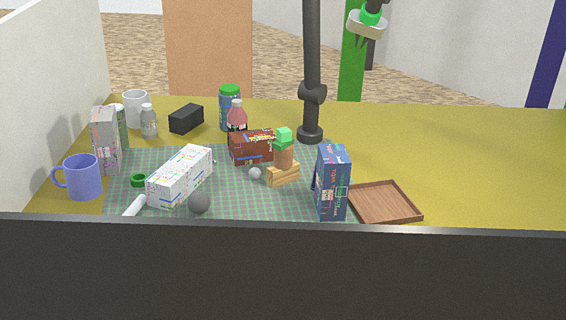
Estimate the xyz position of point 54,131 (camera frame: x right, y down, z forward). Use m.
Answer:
(-0.630, -0.078, 1.441)

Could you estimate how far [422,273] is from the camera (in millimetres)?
890

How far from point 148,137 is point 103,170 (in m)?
0.226

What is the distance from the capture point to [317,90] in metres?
1.522

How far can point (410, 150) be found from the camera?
1600mm

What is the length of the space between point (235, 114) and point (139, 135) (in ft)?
1.131

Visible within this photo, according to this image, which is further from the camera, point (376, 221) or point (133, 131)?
point (133, 131)

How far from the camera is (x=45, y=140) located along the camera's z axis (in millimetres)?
1390

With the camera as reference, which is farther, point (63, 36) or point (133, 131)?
point (133, 131)

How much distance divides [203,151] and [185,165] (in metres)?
0.082

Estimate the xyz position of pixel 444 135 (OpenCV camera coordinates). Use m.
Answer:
(0.521, -0.079, 1.692)

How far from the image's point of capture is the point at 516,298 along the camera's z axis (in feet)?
3.006

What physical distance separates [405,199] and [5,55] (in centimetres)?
101.6

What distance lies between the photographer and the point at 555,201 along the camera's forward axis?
4.540 feet

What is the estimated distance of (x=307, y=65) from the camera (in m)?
1.485

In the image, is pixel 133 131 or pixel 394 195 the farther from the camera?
pixel 133 131

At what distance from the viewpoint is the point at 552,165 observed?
5.087ft

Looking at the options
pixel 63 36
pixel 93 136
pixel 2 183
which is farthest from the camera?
pixel 63 36

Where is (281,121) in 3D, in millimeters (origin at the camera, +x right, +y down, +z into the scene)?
(-3, -130, 1747)

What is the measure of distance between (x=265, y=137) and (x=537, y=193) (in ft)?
2.490

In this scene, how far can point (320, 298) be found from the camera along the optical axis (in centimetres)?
92.3

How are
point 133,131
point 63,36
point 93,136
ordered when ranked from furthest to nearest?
1. point 133,131
2. point 63,36
3. point 93,136

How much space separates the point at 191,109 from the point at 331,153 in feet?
2.008
